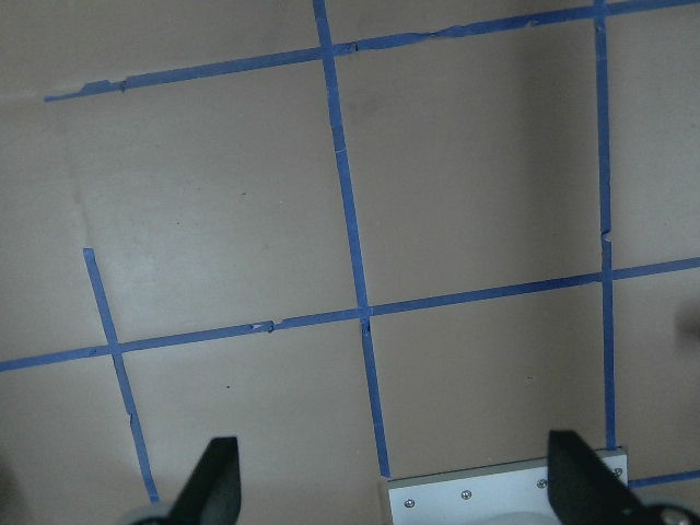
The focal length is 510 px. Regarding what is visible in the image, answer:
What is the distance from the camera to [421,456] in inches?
21.18

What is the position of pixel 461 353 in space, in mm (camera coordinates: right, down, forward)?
(109, 92, 511)

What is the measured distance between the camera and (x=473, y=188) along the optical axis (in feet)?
1.55

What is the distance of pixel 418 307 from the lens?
498 millimetres

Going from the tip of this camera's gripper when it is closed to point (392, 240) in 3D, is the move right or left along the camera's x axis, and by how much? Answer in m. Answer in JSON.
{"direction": "right", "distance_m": 0.026}

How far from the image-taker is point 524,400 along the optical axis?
52.5 cm

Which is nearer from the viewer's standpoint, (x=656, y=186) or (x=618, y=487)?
(x=618, y=487)

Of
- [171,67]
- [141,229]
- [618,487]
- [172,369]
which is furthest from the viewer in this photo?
[172,369]

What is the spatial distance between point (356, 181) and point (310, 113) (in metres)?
0.07

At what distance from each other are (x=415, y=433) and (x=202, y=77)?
0.40 metres

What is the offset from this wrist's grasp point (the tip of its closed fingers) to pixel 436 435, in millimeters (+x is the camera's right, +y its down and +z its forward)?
(77, 124, 373)

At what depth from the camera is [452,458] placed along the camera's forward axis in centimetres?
54.0

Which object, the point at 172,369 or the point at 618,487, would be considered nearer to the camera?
the point at 618,487

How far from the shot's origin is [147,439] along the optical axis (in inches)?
20.64

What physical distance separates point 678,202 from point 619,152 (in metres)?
0.08

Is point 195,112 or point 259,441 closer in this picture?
point 195,112

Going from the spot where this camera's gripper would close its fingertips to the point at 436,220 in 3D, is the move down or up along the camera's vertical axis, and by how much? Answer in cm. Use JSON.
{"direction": "up", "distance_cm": 9.7}

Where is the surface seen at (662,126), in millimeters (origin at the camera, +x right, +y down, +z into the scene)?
(283, -125, 463)

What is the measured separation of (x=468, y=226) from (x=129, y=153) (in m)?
0.32

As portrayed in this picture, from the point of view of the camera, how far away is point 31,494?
0.54 m

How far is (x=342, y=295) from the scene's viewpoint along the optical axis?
1.619 ft

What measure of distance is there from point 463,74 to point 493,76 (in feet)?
0.09

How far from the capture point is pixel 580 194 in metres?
0.48

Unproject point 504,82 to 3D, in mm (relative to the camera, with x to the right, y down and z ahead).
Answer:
(135, -159, 450)

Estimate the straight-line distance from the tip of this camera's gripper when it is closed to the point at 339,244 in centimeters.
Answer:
33.1

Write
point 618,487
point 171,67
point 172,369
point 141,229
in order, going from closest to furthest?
point 618,487
point 171,67
point 141,229
point 172,369

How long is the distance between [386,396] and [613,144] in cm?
32.3
